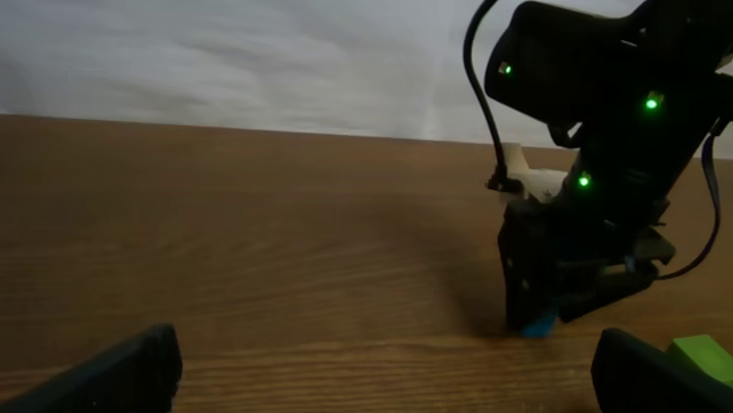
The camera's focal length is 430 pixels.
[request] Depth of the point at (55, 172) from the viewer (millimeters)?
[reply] 451 mm
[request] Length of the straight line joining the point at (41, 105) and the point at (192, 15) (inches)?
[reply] 8.8 in
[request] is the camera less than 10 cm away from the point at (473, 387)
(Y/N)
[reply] N
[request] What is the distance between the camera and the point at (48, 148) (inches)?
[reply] 19.3 in
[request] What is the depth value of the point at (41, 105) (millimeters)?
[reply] 546 mm
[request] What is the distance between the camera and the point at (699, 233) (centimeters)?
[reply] 54.9 cm
